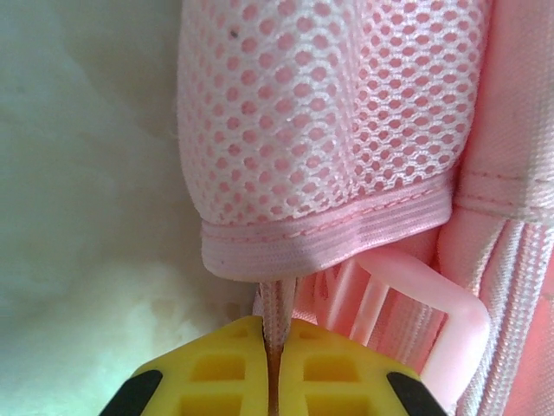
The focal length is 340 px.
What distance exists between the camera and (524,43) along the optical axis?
6.8 centimetres

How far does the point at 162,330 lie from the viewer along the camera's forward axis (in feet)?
0.38

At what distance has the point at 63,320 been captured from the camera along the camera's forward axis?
0.09 meters

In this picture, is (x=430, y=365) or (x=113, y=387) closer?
(x=430, y=365)

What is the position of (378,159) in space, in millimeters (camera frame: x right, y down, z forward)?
(24, -11, 76)

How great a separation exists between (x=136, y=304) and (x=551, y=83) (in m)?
0.12

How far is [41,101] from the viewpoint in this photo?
0.265 ft

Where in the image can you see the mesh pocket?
(320,112)

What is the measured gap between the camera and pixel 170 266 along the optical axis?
0.379ft

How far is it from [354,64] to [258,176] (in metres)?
0.03

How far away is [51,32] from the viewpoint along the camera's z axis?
0.08 m

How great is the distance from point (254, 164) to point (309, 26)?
25 mm

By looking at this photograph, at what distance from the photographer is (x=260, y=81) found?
0.06 m

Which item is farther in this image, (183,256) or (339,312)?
(183,256)

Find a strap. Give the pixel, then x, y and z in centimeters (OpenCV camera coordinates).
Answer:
(277,299), at (0.1, 1.9, 7.1)

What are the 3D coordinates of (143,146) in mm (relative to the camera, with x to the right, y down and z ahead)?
(-40, -19, 103)

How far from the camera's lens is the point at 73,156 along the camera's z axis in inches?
3.45
